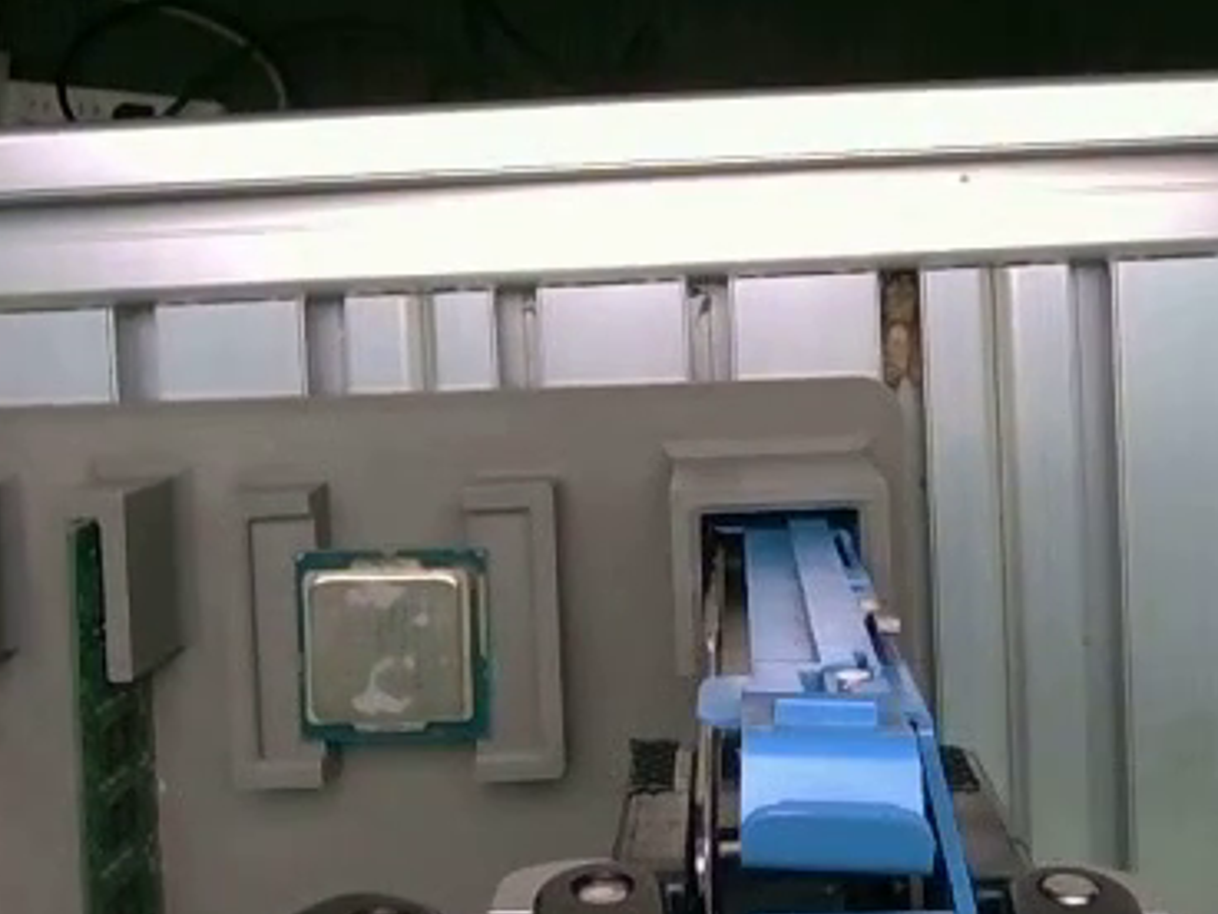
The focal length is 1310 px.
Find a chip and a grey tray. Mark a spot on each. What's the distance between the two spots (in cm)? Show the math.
Chip: pixel (388, 647), depth ≈ 25.3 cm
Grey tray: pixel (342, 461), depth ≈ 26.3 cm
Offset in the image plane ≈ 3.7 cm
Depth offset = 26.3 - 25.3 = 1.0 cm
Total distance = sqrt(offset in the image plane^2 + depth offset^2) = sqrt(3.7^2 + 1.0^2) = 3.8 cm
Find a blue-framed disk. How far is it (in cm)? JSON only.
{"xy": [796, 607], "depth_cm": 18.4}
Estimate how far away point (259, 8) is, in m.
1.091
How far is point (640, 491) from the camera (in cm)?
26.5
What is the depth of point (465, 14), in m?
1.091
